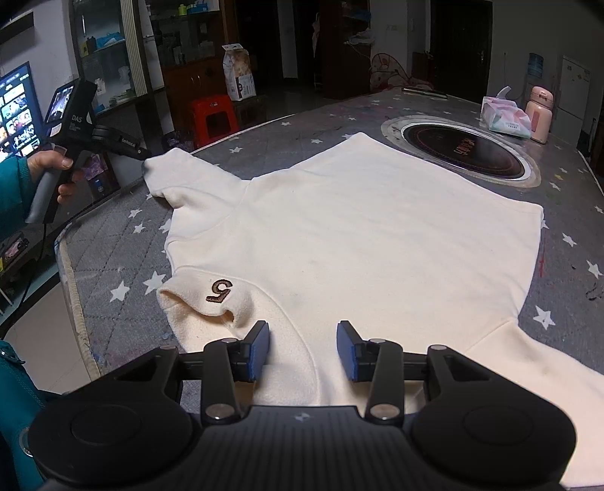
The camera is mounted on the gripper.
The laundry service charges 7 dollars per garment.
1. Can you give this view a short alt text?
A cream garment lies spread on a table in front of a black gripper while a person at the left holds a handheld device.
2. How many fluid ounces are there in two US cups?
Two US cups hold 16 US fluid ounces.
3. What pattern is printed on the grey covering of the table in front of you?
White stars
4. Find the distance between the point at <404, 235> and the camera.
22.6 cm.
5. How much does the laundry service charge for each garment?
7 dollars
6. Report the depth value at the star-print table cover at pixel <113, 242>.
26.0 cm.
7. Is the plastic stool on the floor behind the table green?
No, the plastic stool behind the table is red.
